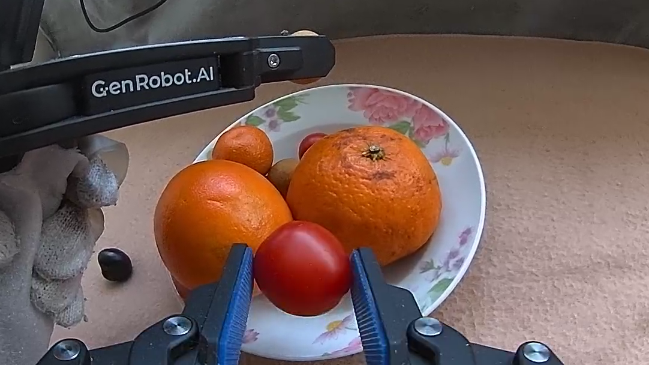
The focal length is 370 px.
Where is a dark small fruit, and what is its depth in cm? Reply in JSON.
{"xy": [114, 264], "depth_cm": 22.2}
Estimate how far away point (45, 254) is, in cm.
10.7
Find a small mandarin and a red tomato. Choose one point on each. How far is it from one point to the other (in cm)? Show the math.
Small mandarin: pixel (243, 150), depth ≈ 21.5 cm
Red tomato: pixel (303, 276), depth ≈ 11.0 cm
Difference in the image plane ≈ 5.4 cm
Depth difference = 21.5 − 11.0 = 10.5 cm
Distance = √(difference in the image plane² + depth difference²) = √(5.4² + 10.5²) = 11.8 cm
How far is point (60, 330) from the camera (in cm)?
20.5
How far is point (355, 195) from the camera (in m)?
0.151
